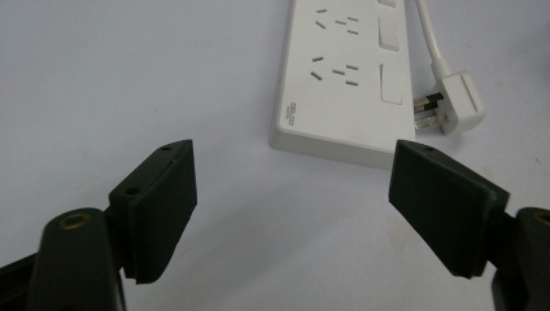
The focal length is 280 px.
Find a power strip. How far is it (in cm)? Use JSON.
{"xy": [344, 114], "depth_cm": 16.7}
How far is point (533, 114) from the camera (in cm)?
22.5
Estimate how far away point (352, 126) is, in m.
0.165
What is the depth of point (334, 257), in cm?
15.8
